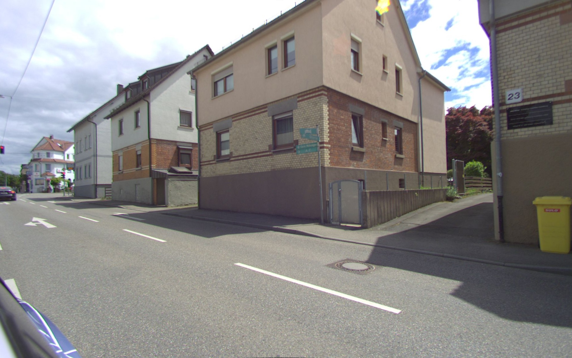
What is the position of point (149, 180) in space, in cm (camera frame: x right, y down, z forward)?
(-927, 15, 2084)

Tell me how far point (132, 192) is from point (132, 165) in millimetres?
2083

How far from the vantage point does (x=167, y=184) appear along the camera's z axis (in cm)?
1903

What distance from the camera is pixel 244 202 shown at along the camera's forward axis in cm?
1343

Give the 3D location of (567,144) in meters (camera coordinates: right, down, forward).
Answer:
(5.87, -0.66, 6.11)

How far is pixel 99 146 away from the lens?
3132cm

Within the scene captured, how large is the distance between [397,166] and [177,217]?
10847 millimetres

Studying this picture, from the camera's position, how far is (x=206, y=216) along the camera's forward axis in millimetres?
12468

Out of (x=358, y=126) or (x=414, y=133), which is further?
(x=414, y=133)

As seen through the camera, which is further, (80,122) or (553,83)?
(80,122)

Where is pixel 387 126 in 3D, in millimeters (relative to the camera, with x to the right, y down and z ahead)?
(5059, -2375, 14212)

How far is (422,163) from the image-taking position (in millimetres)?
16988

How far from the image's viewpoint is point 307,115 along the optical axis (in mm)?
10983

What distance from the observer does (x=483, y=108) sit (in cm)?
2836

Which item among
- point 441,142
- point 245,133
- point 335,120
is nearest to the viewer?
point 335,120

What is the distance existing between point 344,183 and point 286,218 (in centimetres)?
261

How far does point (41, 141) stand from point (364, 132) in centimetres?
8964

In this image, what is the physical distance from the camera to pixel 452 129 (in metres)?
27.0

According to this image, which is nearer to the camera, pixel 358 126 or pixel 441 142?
pixel 358 126

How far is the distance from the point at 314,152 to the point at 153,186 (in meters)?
14.4

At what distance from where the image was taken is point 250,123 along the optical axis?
43.6 ft

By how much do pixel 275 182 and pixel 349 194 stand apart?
136 inches

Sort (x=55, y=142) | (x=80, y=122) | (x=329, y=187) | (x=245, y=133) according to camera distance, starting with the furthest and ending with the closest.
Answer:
1. (x=55, y=142)
2. (x=80, y=122)
3. (x=245, y=133)
4. (x=329, y=187)
